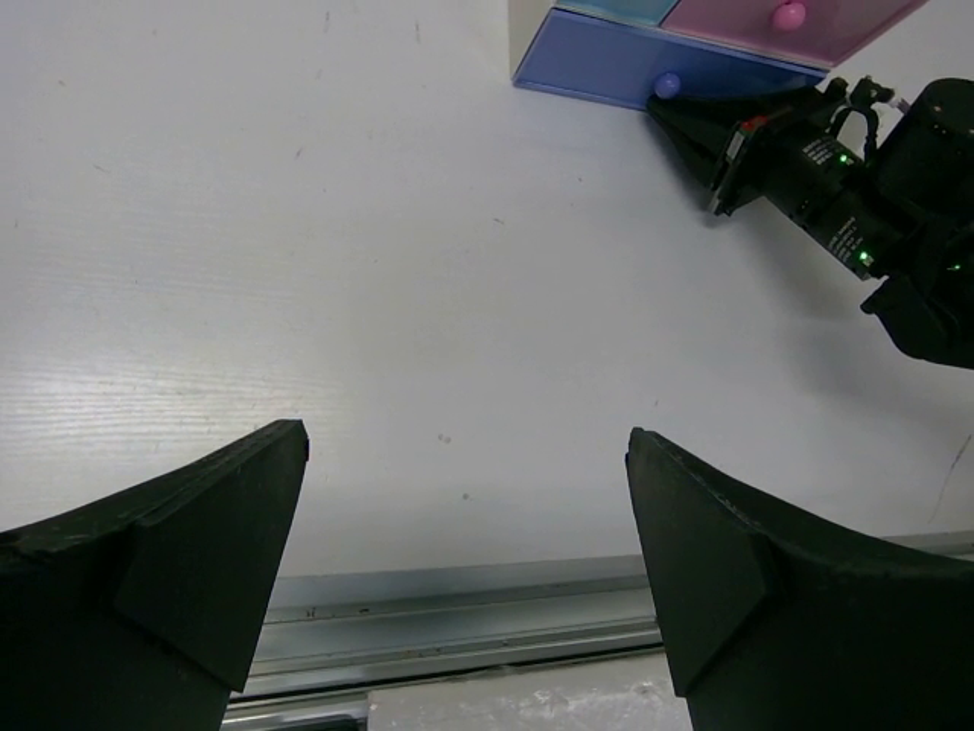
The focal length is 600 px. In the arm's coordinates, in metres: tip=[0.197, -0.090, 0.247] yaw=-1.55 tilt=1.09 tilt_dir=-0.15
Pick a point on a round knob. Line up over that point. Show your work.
Round knob: pixel (789, 23)
Going straight down, the gripper lands at: (359, 461)
Offset right in the image ≈ 0.245 m
Offset up in the image ≈ 0.277 m
Image right, in the arm's axes = (cos(yaw), sin(yaw)) = (cos(-1.55), sin(-1.55)) = (0.021, -1.000)
Image up, in the arm's axes = (-sin(yaw), cos(yaw)) = (1.000, 0.021)
Move = offset right · image right + offset up · image up = 0.245 · (0.021, -1.000) + 0.277 · (1.000, 0.021) = (0.282, -0.239) m
New position = tip + move = (0.197, -0.090) + (0.282, -0.239) = (0.479, -0.329) m
Length of the move = √(0.282² + (-0.239)²) = 0.370 m
Already lined up (within 0.02 m)? 0.370 ≥ 0.02, so no
